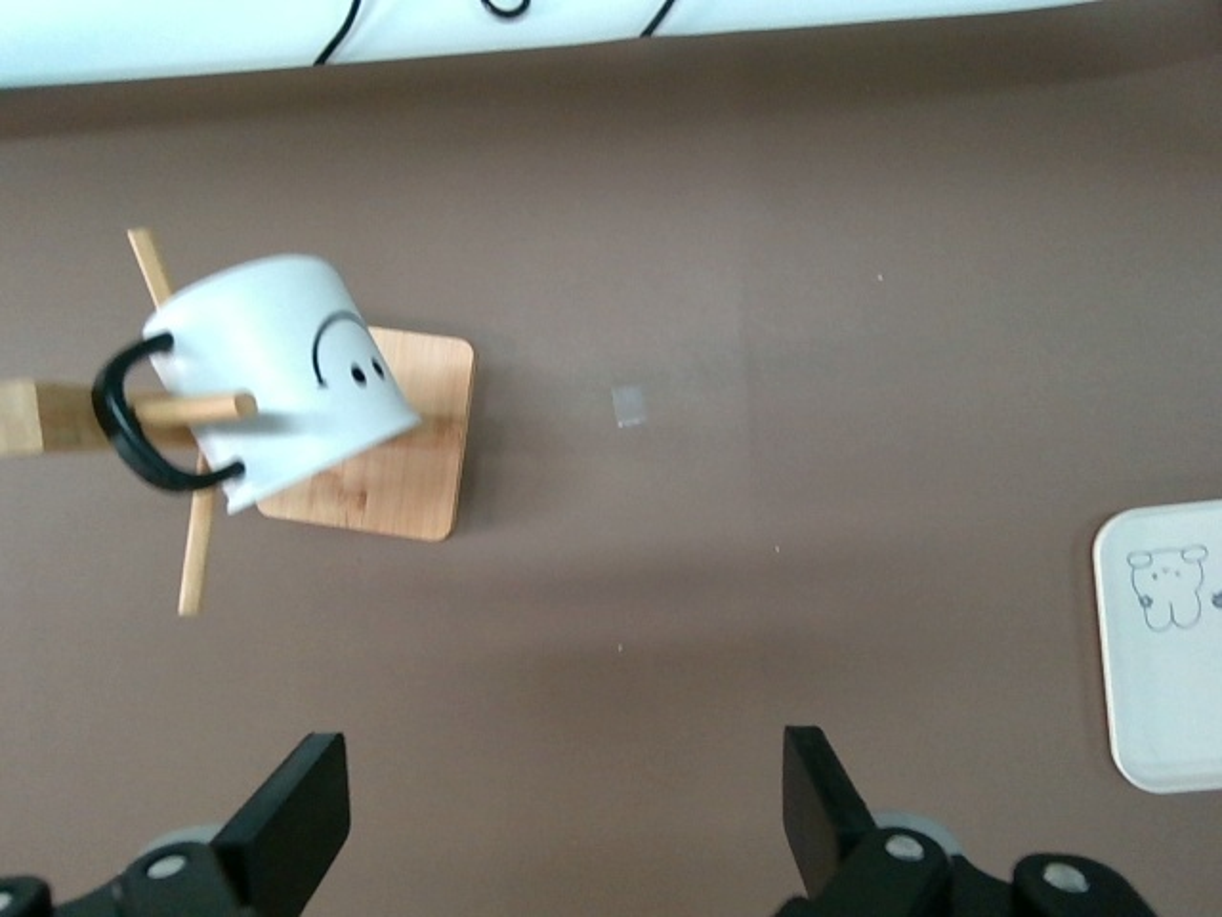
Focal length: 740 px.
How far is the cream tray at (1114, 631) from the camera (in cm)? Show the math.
Physical span: about 22.0 cm
Edges: (1157, 507), (1157, 793)
Span in pixels = 793 - 507 = 286 px
Distance = focal length * physical span / span in pixels = 740 * 22.0 / 286 = 56.9 cm
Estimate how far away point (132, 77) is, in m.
0.586
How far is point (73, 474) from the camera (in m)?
0.601
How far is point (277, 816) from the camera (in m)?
0.119
